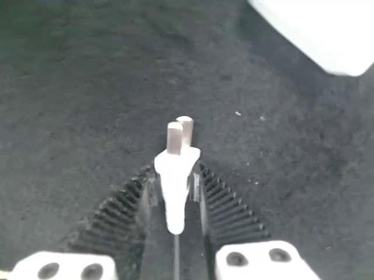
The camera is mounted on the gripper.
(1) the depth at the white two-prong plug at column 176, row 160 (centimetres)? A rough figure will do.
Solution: The depth is 12 cm.
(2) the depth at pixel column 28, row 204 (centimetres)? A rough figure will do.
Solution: The depth is 13 cm.
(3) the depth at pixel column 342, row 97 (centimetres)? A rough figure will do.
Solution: The depth is 12 cm.
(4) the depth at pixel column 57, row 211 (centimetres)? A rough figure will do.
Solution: The depth is 13 cm.
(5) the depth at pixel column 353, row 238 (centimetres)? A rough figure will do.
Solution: The depth is 14 cm.
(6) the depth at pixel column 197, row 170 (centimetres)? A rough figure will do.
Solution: The depth is 12 cm.
